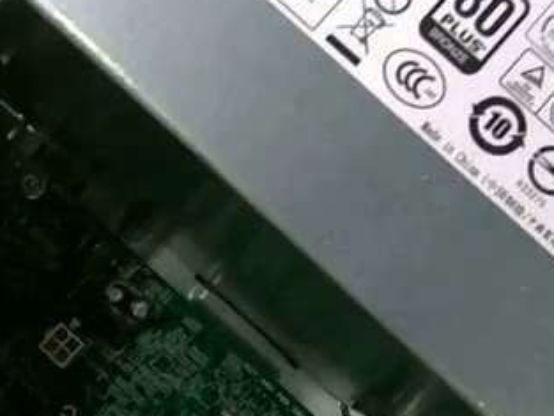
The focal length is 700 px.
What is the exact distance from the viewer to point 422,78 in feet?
0.28

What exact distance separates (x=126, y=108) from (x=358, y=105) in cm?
2.9

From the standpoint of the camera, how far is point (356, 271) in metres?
0.08

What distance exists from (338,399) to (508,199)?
0.14m

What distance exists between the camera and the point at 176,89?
81 millimetres

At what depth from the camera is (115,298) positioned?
8.28 inches

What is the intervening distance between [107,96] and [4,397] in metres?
0.15

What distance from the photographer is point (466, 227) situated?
3.24 inches

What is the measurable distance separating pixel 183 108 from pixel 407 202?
0.091ft

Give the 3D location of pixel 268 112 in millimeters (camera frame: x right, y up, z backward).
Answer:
(-1, 11, -82)

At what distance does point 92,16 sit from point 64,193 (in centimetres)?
14.7

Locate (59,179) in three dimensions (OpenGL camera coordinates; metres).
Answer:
(-0.069, 0.009, -0.220)

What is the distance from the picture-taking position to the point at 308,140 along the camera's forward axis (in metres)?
0.08

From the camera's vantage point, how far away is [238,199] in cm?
8.2

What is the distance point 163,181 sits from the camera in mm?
116

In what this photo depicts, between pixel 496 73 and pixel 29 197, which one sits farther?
pixel 29 197

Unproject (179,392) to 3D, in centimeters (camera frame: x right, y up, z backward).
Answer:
(-3.0, -5.7, -21.2)

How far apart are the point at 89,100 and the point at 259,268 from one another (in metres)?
0.04

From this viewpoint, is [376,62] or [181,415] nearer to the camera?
[376,62]

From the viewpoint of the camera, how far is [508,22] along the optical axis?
87 mm

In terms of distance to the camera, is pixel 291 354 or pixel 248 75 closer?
pixel 248 75
